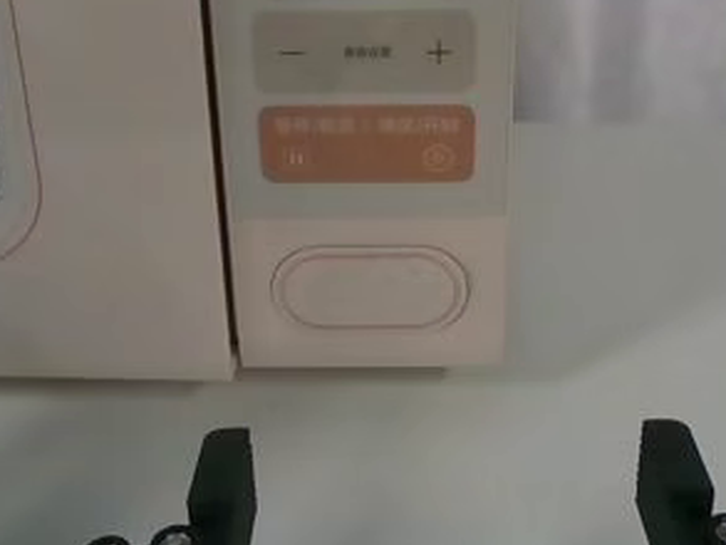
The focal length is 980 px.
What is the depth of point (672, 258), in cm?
38.1
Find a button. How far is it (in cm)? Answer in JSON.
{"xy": [372, 291], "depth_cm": 28.6}
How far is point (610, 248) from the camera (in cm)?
38.9
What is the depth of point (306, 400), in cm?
30.4
